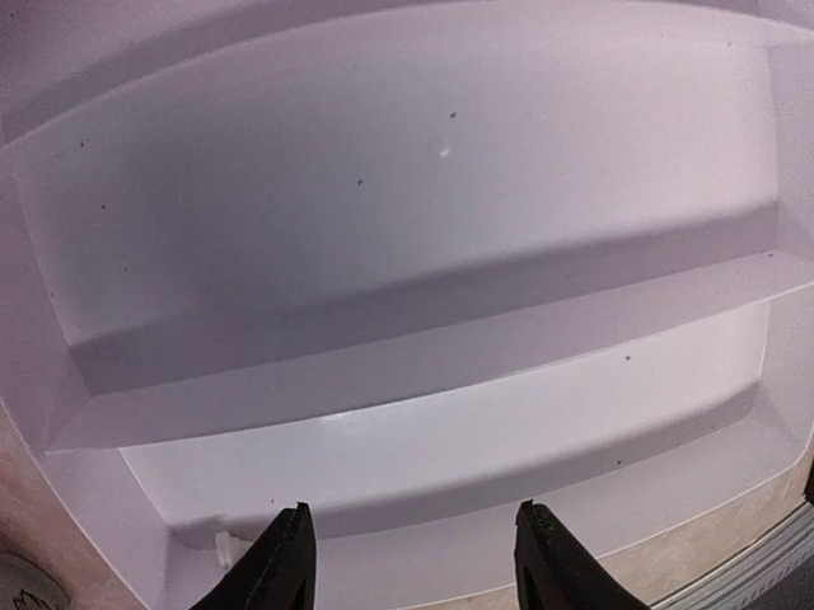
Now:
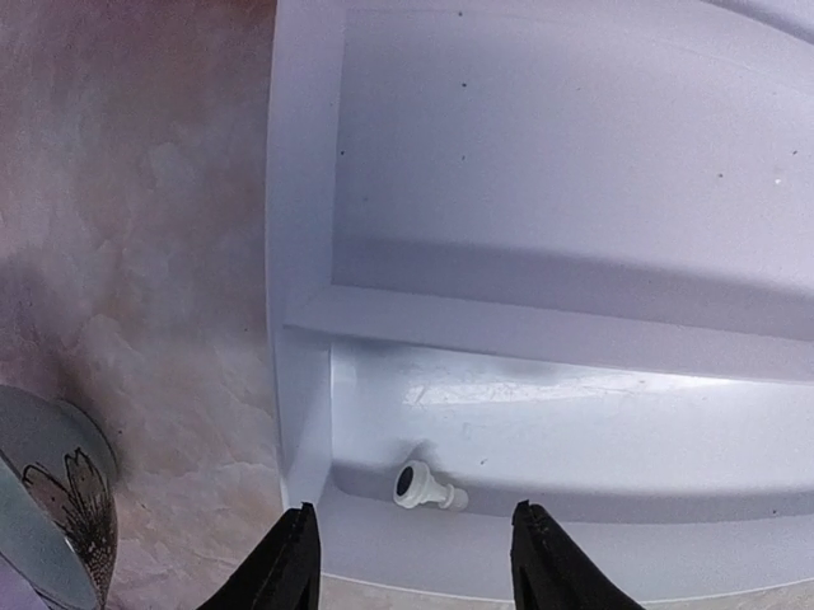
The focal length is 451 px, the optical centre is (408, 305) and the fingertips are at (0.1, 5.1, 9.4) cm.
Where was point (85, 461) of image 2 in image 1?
[31, 598]
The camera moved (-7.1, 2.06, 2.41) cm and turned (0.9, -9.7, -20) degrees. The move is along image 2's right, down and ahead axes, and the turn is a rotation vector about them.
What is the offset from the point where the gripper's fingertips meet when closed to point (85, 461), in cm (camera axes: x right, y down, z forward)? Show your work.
Same point in image 1: (31, 598)
Lens distortion: too large to triangulate
Depth by eye ≈ 13.9 cm
Right of the camera ≈ -12.8 cm
Down from the camera ≈ 6.2 cm
Offset = (right, down, depth) − fingertips = (-12.8, 6.2, 13.9) − (0.1, 5.1, 9.4) = (-12.9, 1.1, 4.5) cm
Between the fingers? no
